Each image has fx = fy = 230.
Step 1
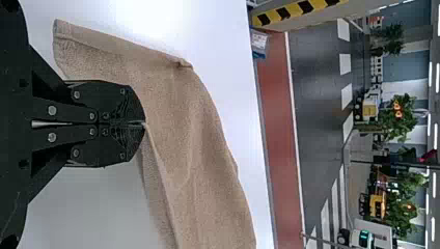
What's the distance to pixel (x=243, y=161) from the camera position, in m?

0.48 m

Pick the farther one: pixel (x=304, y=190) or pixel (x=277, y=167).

Pixel (x=304, y=190)

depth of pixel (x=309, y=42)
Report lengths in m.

3.64 m

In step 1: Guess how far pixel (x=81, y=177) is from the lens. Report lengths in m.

0.24 m

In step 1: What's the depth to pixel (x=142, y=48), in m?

0.29 m

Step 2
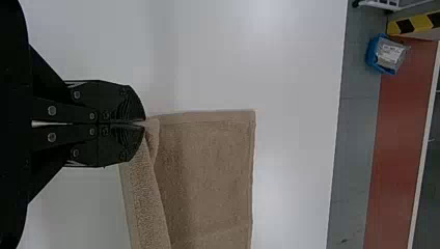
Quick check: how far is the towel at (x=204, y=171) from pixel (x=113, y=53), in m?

0.21 m

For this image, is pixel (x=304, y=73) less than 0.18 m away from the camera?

No

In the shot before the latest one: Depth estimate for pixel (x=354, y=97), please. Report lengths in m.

7.88 m

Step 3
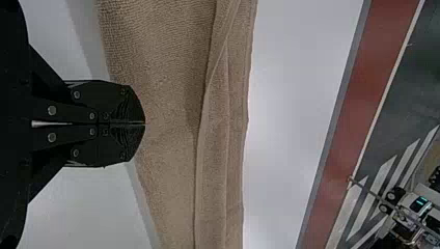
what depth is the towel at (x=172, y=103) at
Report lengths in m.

0.25 m

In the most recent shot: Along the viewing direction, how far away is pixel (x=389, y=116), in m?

3.02 m

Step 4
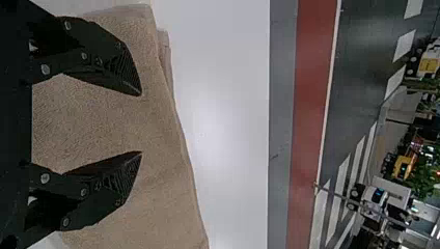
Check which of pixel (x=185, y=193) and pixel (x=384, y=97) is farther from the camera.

Pixel (x=384, y=97)

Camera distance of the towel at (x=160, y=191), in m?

0.30 m

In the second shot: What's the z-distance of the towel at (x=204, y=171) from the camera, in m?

0.35 m

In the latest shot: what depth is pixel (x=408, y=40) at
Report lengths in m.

5.93 m

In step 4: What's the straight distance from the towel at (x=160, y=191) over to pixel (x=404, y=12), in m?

6.43 m

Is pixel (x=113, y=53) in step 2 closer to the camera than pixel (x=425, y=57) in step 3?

Yes

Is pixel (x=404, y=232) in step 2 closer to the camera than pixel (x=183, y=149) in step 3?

No

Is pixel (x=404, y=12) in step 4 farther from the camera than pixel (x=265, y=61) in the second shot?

Yes

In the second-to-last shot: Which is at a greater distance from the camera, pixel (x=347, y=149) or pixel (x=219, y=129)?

Pixel (x=347, y=149)

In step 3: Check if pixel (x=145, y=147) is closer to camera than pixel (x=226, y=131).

Yes

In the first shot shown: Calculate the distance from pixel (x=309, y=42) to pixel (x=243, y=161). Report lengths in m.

3.73 m

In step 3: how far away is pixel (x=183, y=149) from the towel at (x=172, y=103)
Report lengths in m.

0.07 m

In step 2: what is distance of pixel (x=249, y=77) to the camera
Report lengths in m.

0.36 m

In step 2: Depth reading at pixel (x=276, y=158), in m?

0.41 m

